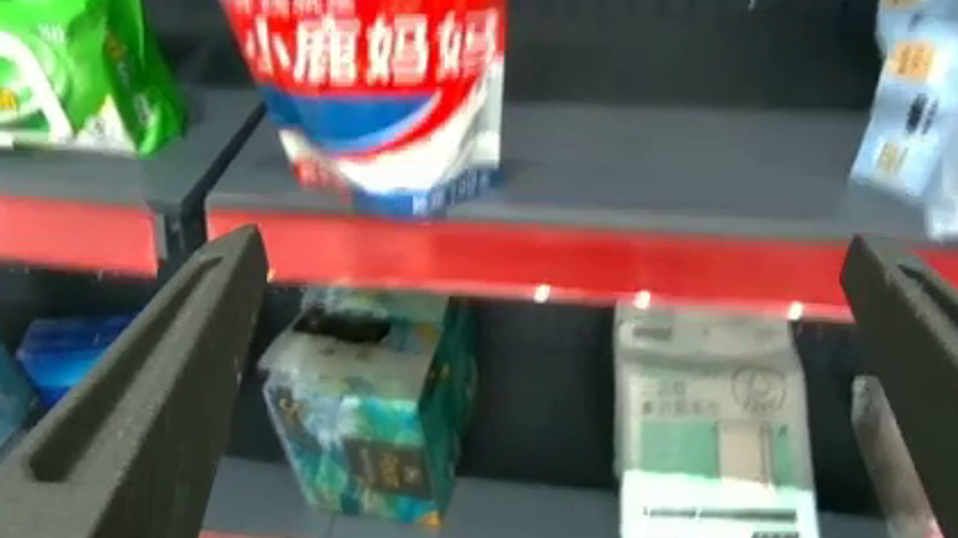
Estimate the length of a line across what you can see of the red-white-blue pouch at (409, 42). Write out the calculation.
Actual span ~ 13.8 cm
Endpoints: (240, 42), (505, 42)
Span in the image = 505 - 240 = 265 px
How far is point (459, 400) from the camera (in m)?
0.752
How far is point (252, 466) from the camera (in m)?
0.777
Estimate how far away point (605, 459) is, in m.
0.776
